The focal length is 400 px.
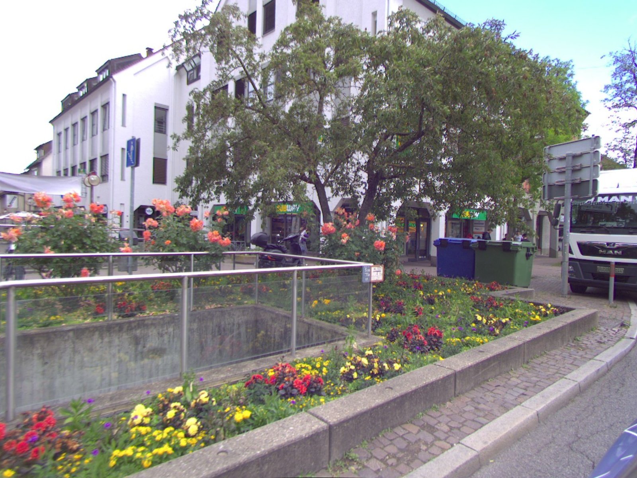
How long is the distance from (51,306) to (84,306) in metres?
0.50

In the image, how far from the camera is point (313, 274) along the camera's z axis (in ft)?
30.5

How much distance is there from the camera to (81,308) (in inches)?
243

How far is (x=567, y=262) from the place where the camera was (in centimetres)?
977

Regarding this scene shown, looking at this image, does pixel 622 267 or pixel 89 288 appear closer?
pixel 89 288

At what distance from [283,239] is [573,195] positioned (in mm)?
7865

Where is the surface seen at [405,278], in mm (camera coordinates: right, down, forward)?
(1915, 843, 8709)

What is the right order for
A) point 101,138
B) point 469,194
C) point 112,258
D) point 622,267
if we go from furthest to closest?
point 101,138 > point 622,267 > point 469,194 > point 112,258

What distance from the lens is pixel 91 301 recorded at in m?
6.53

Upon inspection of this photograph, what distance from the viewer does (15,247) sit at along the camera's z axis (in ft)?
18.9

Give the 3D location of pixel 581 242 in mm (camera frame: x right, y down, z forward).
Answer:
(6764, 81, 10153)

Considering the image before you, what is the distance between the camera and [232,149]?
996 cm

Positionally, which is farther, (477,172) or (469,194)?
(469,194)

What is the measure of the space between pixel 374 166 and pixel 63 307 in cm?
636

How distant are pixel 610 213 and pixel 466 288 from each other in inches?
223

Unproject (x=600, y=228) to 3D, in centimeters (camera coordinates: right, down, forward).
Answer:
(705, -24, 983)

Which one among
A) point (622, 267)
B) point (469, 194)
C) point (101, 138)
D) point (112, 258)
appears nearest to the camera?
point (112, 258)

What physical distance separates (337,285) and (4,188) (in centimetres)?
1812

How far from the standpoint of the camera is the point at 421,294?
649 centimetres

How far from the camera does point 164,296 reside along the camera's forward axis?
7.16m

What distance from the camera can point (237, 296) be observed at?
7149 mm

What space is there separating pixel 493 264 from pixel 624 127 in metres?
23.8

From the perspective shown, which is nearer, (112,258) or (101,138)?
(112,258)
